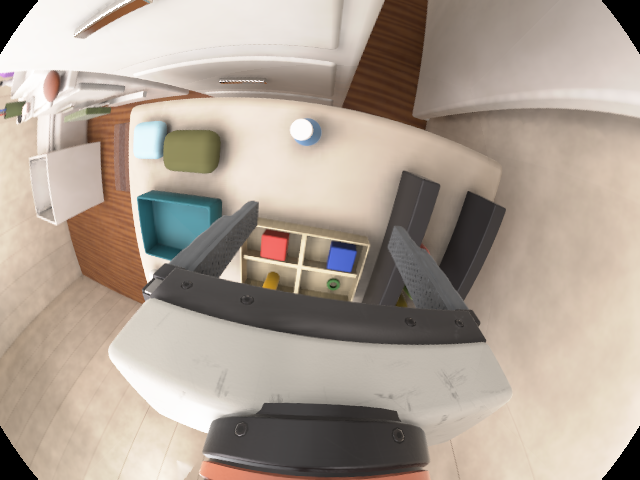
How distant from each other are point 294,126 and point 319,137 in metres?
0.071

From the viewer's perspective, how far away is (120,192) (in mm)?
1233

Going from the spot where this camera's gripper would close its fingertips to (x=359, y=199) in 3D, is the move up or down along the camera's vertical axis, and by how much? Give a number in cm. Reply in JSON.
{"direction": "up", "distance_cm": 5.4}

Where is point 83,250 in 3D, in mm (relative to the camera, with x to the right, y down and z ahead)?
(-2708, 120, 1512)

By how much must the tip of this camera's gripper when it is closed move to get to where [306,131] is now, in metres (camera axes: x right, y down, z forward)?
(-0.021, -0.110, 0.027)

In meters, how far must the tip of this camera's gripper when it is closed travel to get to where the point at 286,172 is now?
0.185

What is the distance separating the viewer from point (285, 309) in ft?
0.231

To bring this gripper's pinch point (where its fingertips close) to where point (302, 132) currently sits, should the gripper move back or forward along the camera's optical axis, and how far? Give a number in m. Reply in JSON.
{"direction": "forward", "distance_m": 0.027}

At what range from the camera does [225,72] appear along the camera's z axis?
405mm

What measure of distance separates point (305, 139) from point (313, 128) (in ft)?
0.095

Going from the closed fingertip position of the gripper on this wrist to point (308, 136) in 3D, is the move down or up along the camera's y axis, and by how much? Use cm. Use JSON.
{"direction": "up", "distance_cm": 10.4}

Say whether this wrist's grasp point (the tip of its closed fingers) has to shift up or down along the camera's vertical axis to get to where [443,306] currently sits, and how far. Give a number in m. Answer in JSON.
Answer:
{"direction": "down", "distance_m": 0.050}

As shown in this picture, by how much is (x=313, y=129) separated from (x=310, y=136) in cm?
1.8

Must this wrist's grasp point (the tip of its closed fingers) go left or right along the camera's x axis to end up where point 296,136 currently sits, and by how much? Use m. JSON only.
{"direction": "left", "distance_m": 0.032}

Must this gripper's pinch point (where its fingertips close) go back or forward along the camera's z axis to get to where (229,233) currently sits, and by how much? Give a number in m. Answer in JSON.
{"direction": "back", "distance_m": 0.070}

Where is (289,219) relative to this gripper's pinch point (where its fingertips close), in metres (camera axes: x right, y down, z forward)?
(-0.059, -0.022, 0.180)

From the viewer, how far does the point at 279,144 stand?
0.333m

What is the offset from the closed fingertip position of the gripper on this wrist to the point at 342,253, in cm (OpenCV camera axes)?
(3.3, 3.7, 16.9)

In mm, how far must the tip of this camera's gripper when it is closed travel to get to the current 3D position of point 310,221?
182

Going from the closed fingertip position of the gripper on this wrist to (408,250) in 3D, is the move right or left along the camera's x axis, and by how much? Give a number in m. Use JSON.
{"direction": "right", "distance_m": 0.064}
